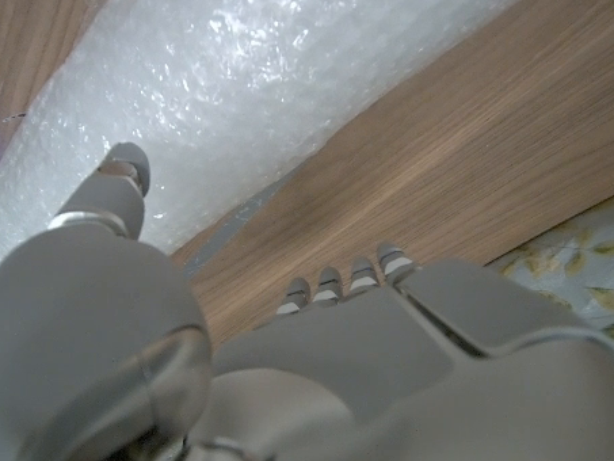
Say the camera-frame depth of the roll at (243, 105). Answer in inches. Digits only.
5.1
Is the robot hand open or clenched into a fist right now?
open
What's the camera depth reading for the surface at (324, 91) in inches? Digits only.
5.3
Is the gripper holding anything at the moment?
No, the hand isn't gripping anything, though its thumb is over or against the bubble wrap.
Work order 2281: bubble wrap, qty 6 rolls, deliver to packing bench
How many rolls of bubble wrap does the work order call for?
It calls for 6 rolls.
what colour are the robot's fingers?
They're grey, with some lighter silvery or white parts.
